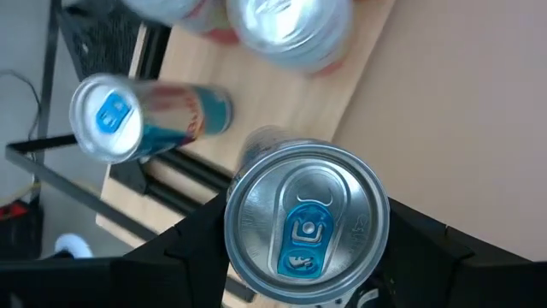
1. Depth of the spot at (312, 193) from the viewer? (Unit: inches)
Around 3.5 inches
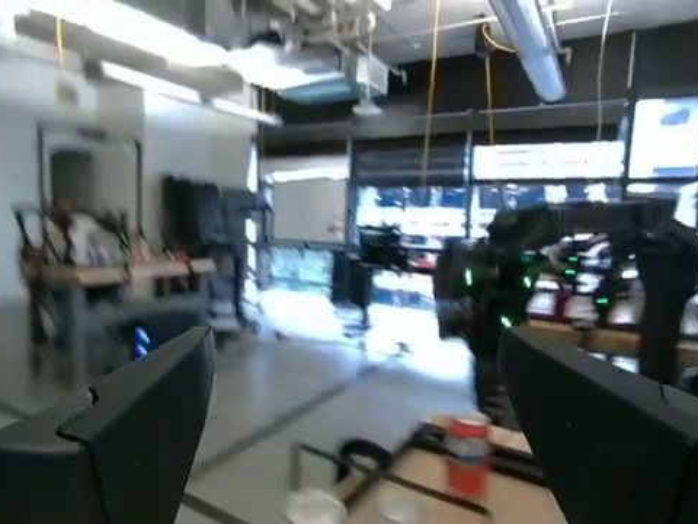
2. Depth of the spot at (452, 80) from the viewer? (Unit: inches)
Around 173.6 inches
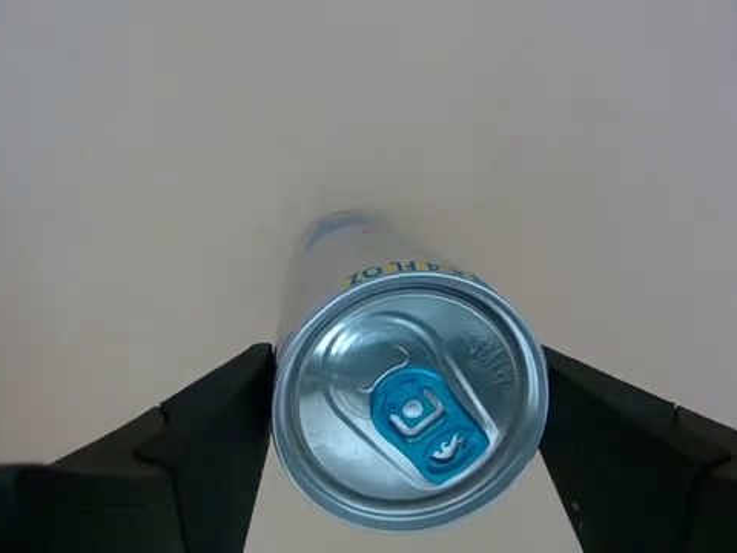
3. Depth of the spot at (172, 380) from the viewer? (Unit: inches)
Around 10.0 inches
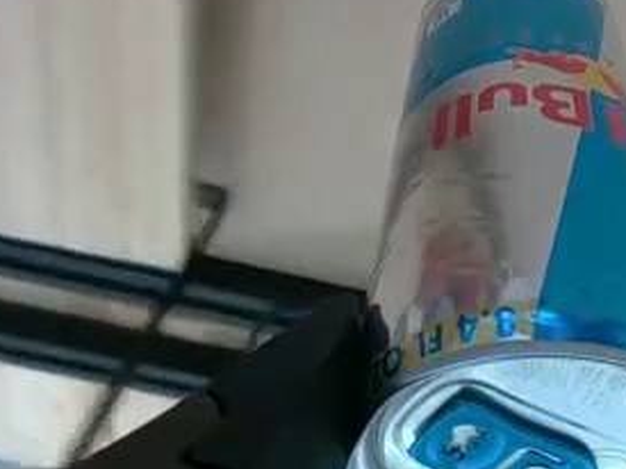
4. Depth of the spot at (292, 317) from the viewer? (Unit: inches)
Around 12.4 inches
